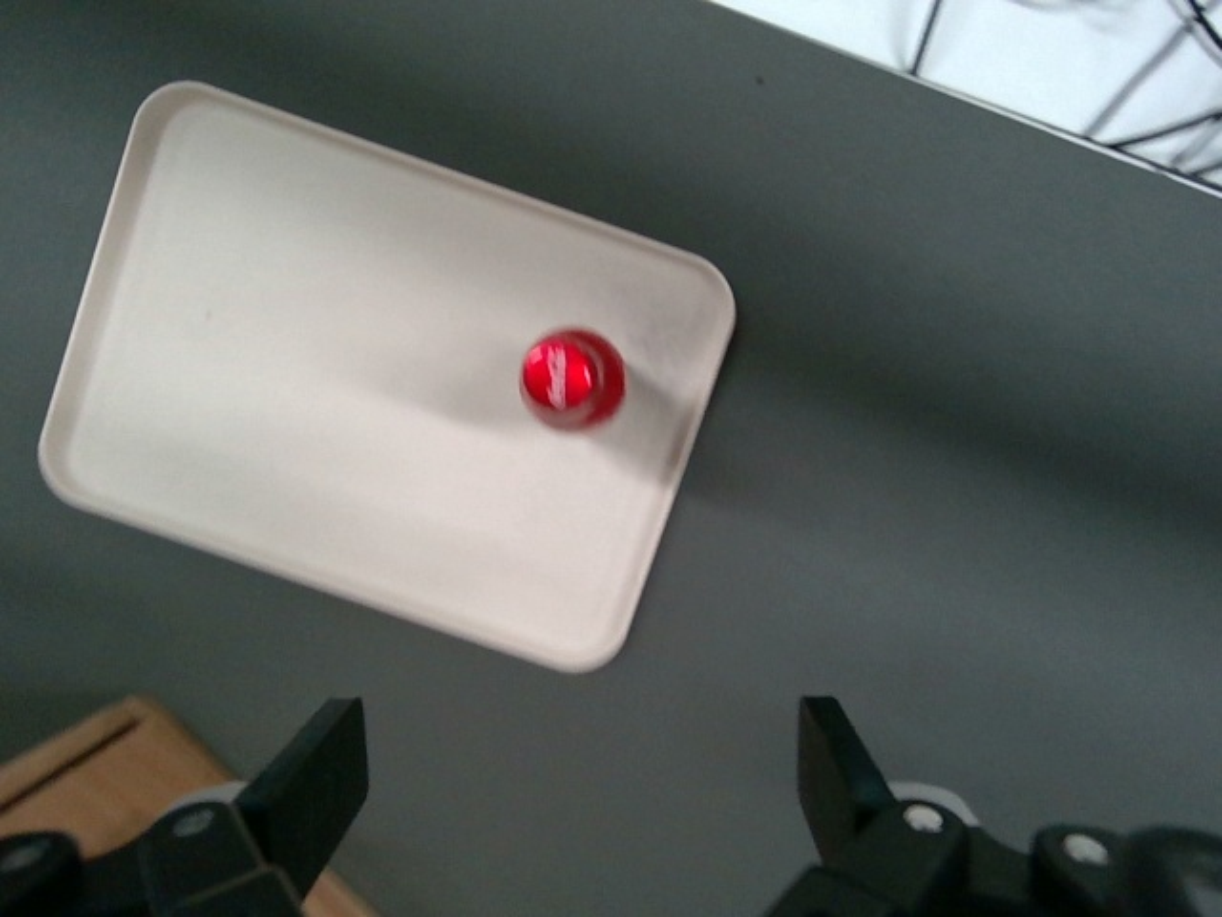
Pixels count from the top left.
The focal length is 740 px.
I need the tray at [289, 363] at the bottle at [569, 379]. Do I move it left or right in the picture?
Right.

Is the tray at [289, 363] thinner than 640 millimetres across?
Yes.

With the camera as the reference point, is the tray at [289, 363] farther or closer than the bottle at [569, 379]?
Farther.

